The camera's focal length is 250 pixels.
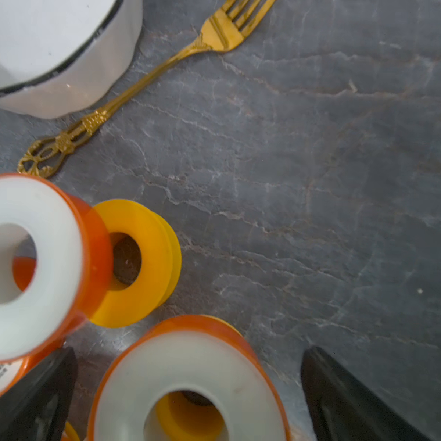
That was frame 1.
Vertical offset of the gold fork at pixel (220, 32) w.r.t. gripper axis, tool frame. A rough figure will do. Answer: 12cm up
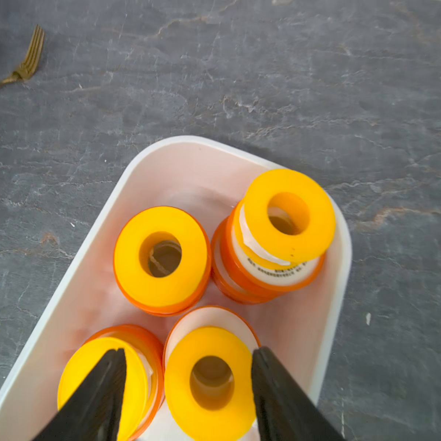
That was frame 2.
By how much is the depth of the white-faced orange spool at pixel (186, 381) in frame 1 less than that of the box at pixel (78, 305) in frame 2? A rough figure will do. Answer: 8cm
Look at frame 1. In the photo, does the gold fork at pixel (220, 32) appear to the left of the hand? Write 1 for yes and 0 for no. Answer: 0
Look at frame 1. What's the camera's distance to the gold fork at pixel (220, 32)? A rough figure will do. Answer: 15cm
